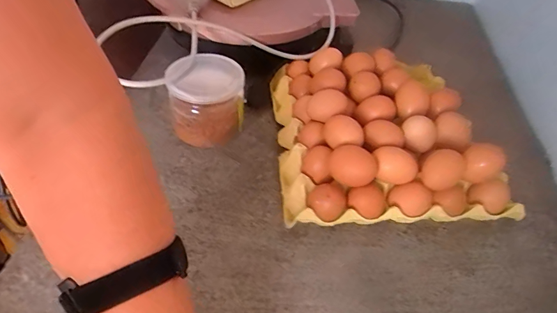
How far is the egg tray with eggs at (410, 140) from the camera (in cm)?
49.9
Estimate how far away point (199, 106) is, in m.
0.465
